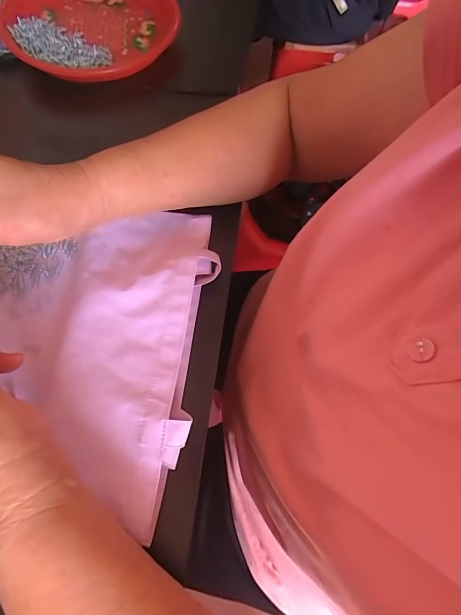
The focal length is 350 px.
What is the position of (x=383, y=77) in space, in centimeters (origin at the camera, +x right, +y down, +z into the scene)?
(10.2, -15.6, 23.9)

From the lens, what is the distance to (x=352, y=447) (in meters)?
0.210

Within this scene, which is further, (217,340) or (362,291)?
(217,340)

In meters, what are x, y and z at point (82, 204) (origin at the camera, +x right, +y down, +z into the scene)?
(-0.099, -0.069, 0.220)

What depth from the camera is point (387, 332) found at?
21.4 centimetres

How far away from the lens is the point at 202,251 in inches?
12.04

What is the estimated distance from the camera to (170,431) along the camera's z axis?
0.237m

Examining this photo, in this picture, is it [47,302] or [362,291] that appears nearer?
[362,291]

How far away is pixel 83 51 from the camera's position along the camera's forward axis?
42.4cm

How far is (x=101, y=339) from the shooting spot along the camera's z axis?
0.265 m

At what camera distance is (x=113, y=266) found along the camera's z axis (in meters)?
0.295

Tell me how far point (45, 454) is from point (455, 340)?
21.0 centimetres

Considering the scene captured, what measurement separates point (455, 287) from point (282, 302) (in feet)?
0.409

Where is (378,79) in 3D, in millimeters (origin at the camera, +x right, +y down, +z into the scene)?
(99, -156, 242)

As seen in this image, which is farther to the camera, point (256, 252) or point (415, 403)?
point (256, 252)

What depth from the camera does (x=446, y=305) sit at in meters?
0.192

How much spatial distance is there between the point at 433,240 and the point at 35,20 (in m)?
0.564

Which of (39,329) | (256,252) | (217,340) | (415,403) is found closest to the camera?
(415,403)

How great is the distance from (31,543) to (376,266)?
22.6 centimetres

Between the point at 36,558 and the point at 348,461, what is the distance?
159mm

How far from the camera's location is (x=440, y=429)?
180mm

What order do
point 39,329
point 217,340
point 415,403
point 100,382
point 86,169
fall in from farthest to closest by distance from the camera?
point 217,340, point 39,329, point 100,382, point 86,169, point 415,403

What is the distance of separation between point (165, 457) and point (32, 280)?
0.632 feet
